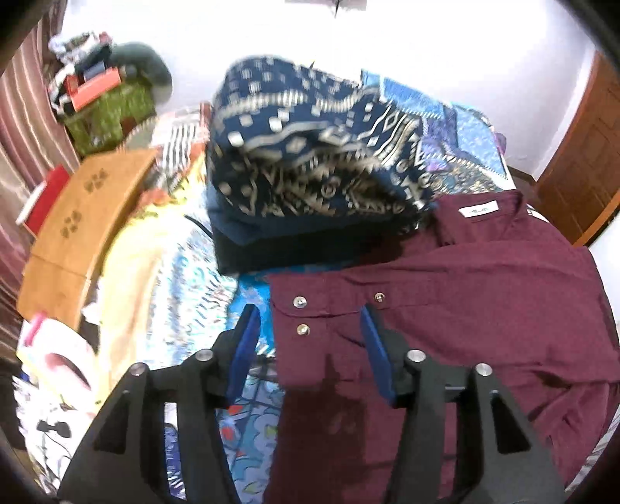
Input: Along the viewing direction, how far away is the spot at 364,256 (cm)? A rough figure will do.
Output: It's 31 centimetres away.
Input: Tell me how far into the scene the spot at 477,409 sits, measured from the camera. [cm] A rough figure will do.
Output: The spot at 477,409 sits about 5 centimetres away.
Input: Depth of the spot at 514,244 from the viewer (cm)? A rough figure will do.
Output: The camera is 25 centimetres from the spot at 514,244.
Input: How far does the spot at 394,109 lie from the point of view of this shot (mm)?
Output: 231 millimetres or so.
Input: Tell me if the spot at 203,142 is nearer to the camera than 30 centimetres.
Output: No.
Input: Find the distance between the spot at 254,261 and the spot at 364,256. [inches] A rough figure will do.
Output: Around 6 inches.
